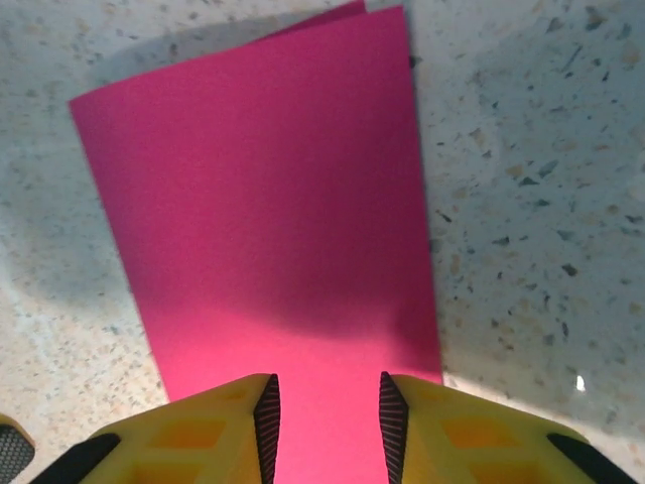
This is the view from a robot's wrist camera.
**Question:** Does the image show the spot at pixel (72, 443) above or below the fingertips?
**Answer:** below

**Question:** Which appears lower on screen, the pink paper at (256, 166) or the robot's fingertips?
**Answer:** the robot's fingertips

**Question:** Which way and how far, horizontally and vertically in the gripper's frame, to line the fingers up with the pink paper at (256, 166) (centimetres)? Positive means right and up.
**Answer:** [-1.9, 4.5]

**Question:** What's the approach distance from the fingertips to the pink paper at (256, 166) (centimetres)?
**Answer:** 3.3

